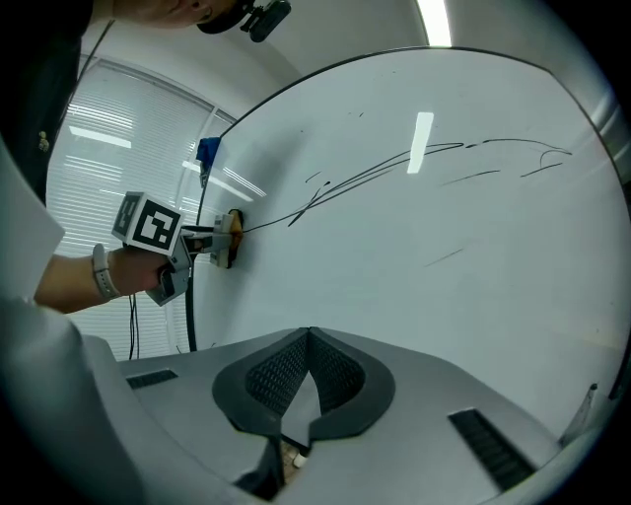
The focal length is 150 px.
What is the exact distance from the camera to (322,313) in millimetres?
185

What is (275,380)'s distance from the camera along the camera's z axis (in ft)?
0.21

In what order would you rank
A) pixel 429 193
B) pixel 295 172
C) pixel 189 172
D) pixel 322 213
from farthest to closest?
pixel 189 172 → pixel 295 172 → pixel 322 213 → pixel 429 193

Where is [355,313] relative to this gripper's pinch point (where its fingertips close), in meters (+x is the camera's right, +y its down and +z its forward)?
(0.055, 0.019, 0.059)

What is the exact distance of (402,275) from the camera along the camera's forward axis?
14.6cm

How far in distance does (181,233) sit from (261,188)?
6.47 inches

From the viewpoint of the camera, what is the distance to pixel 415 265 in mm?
140

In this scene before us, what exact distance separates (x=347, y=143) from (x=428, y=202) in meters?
0.14

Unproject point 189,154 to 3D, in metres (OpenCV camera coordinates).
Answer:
(-0.812, -0.638, 0.685)

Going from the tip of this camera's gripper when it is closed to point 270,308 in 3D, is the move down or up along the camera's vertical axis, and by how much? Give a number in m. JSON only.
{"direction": "down", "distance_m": 0.038}

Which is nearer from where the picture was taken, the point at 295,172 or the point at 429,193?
the point at 429,193

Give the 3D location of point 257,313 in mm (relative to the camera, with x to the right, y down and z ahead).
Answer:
(-100, 107, 240)

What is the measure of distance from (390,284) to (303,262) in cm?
11.6

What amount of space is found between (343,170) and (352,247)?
0.11 m

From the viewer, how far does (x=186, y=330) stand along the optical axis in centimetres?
40.1

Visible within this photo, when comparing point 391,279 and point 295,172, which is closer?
point 391,279

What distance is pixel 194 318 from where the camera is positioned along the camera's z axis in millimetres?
381

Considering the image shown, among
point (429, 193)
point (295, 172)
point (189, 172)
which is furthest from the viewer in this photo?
point (189, 172)

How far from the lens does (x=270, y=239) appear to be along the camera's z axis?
0.793ft

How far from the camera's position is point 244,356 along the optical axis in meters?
0.06

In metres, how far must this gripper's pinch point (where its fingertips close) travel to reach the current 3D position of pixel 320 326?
0.09

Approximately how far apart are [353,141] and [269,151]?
187 mm

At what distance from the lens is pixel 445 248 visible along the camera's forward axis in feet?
0.41

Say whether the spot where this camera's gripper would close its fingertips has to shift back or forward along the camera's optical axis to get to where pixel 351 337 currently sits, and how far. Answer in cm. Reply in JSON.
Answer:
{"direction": "back", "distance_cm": 2.1}

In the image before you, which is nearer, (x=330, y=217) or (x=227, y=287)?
(x=330, y=217)

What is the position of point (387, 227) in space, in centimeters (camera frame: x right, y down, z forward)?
(8.3, -2.9, 15.8)

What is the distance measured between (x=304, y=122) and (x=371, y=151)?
170mm
